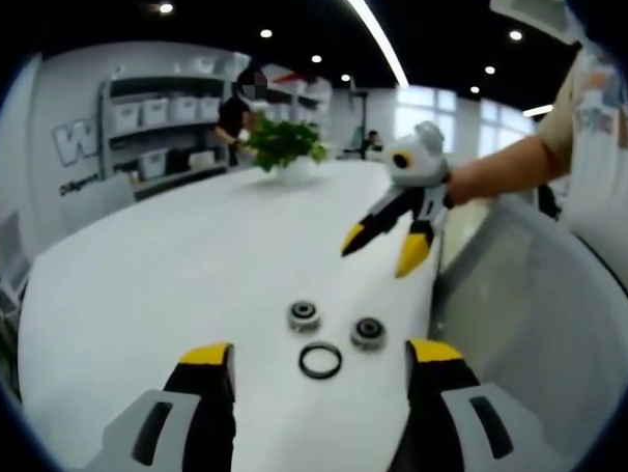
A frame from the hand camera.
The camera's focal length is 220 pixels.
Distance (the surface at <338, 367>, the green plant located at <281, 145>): 80.5 centimetres
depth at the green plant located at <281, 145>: 81.7 centimetres
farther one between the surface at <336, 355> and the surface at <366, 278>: the surface at <366, 278>
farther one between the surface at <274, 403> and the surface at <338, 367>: the surface at <338, 367>
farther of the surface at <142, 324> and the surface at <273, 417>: the surface at <142, 324>
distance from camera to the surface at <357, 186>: 93.6 centimetres
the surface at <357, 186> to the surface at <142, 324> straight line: 89.9 centimetres
